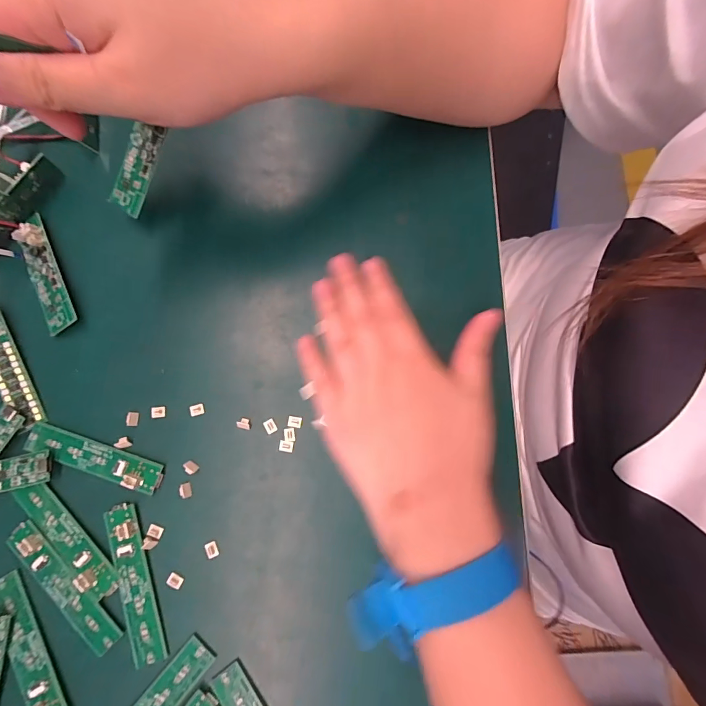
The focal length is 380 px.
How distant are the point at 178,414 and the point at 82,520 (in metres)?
0.08

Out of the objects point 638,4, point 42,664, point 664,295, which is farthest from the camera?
point 42,664

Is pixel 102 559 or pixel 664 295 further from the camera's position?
pixel 102 559

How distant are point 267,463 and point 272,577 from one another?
0.205ft

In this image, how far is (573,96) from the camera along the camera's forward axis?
9.18 inches

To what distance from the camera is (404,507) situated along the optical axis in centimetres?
17.9

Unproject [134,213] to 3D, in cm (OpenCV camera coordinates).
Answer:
(-14.0, -8.9, 24.0)

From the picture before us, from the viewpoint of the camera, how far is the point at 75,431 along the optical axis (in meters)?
0.23

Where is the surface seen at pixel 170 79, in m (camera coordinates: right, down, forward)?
(-0.070, -0.106, 0.144)

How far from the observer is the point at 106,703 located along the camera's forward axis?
20.3 cm

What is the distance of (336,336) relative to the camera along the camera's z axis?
0.23 m

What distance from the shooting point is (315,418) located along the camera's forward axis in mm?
233

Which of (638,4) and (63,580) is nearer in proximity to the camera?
(638,4)

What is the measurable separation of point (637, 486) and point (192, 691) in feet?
0.80

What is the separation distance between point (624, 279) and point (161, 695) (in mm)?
309

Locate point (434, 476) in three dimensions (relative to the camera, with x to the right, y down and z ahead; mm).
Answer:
(39, 59, 185)

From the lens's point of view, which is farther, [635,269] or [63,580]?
[63,580]

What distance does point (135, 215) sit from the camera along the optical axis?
0.789 feet

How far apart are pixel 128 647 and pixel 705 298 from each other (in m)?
0.33

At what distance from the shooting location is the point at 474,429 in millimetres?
198

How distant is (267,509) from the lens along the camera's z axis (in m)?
0.22

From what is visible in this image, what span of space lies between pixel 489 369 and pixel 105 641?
0.26 meters

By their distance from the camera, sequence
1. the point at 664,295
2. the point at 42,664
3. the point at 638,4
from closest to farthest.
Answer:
the point at 664,295 < the point at 638,4 < the point at 42,664
